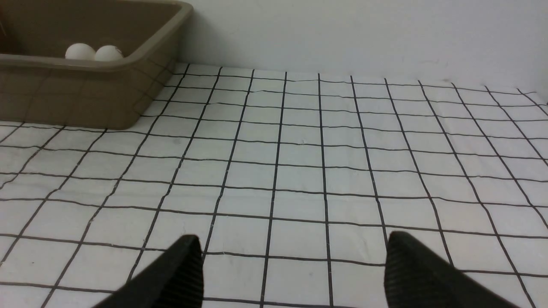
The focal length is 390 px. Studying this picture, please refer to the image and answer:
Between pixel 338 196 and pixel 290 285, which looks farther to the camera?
pixel 338 196

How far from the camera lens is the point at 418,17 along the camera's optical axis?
0.52 meters

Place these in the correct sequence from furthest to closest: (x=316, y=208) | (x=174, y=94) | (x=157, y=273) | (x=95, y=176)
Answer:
(x=174, y=94)
(x=95, y=176)
(x=316, y=208)
(x=157, y=273)

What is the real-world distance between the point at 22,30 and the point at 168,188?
0.39 metres

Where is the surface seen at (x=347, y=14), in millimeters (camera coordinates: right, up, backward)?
(88, 197, -523)

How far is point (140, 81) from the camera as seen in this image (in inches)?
16.41

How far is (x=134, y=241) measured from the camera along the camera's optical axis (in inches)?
11.95

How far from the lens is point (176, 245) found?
0.11m

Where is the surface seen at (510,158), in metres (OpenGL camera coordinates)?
(0.242, 0.003, -0.415)

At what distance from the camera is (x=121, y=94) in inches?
15.62

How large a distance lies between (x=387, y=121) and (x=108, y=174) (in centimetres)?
31.4

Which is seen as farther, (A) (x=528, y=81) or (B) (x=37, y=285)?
(A) (x=528, y=81)

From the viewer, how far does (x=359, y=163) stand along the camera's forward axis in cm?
39.8

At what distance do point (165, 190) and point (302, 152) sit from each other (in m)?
0.14

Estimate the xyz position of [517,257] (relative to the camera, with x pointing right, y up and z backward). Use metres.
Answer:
(0.183, -0.075, -0.304)

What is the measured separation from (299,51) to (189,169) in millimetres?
271

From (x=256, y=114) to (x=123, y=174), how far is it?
6.81 inches

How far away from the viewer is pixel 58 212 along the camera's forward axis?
0.32 meters

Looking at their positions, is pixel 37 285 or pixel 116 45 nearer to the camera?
pixel 37 285

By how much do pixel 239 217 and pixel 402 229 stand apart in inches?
5.36

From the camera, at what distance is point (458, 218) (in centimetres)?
33.6

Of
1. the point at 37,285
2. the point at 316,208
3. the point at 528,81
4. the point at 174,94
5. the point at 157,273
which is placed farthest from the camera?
the point at 528,81

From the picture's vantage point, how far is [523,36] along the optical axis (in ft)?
1.70
